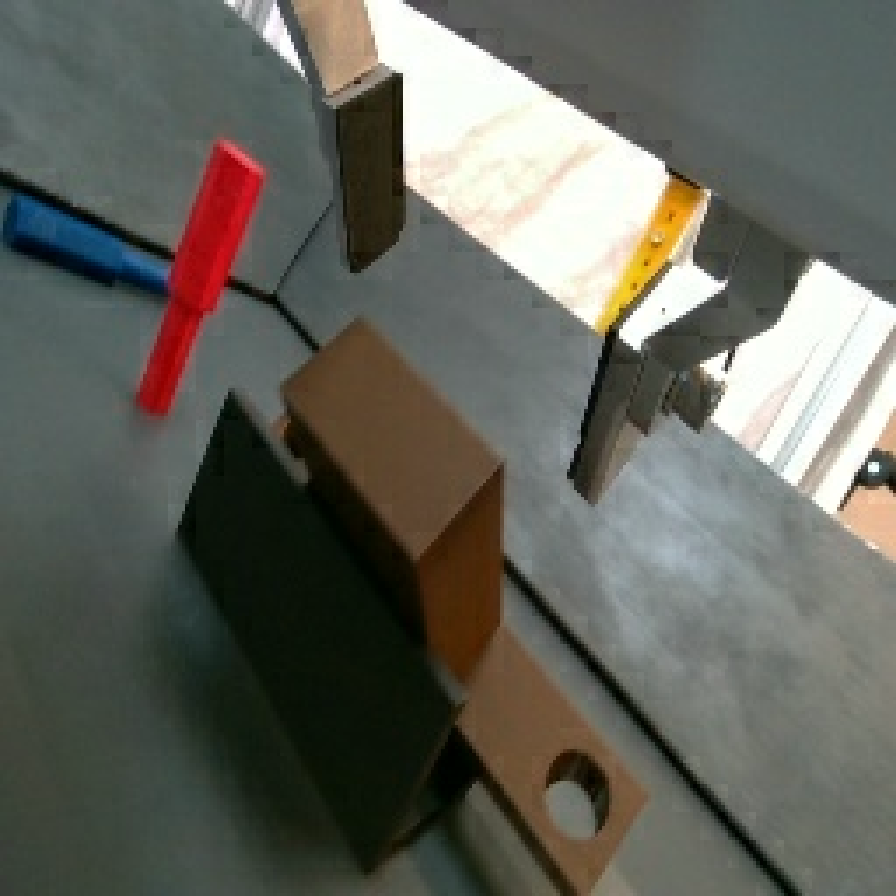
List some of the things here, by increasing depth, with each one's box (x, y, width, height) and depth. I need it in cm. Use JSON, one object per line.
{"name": "brown block", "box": [284, 322, 220, 357], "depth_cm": 13.8}
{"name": "black rectangular plate", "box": [178, 392, 284, 476], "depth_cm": 15.6}
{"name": "brown block", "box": [458, 626, 190, 270], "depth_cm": 17.3}
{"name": "blue screwdriver", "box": [4, 192, 168, 102], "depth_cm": 29.7}

